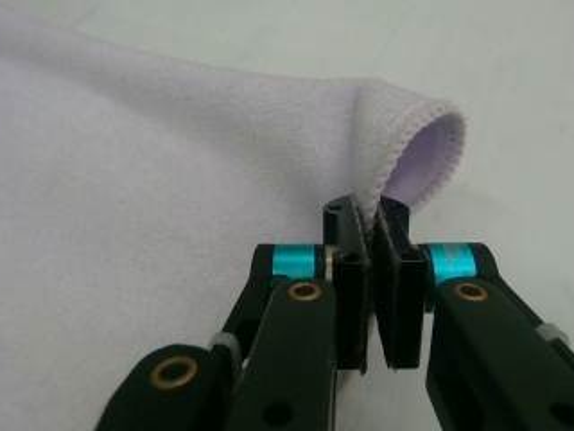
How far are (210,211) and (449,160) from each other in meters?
0.095

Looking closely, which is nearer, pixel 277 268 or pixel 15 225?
pixel 277 268

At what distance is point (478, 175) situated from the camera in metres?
0.158

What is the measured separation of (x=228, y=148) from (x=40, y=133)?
0.348 feet

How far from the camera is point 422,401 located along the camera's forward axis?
0.121m

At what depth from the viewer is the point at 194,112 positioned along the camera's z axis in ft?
0.583

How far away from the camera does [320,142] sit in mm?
142

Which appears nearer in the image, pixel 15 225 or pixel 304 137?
pixel 304 137

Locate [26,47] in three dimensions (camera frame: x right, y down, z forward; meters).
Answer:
(-0.143, -0.093, 0.227)

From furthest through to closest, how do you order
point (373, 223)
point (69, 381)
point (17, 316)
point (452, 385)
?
point (17, 316), point (69, 381), point (373, 223), point (452, 385)

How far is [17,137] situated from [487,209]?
228mm

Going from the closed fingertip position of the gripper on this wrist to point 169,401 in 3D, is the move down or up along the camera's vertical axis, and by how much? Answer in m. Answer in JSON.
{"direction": "down", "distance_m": 0.017}

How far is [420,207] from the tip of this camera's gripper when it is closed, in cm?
4.1

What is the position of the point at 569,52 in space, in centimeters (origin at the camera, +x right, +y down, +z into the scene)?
(14.4, -8.3, 18.5)

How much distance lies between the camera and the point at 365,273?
0.077 metres

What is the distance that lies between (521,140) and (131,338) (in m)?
0.175

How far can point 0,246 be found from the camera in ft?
0.591

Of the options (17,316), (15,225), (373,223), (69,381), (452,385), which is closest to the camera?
(452,385)

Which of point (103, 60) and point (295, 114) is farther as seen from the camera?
point (103, 60)

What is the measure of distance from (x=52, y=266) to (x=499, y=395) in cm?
17.4

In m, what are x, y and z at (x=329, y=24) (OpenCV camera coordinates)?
(0.025, -0.113, 0.228)

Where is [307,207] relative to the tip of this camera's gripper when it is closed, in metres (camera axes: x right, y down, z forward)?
(-0.011, -0.009, 0.035)

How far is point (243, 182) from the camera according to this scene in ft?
0.544

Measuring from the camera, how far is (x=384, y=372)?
0.393 feet

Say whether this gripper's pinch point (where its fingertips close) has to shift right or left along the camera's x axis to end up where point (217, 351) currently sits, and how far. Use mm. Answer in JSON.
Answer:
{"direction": "left", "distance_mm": 30}

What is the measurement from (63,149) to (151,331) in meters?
0.112

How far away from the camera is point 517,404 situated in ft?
0.145
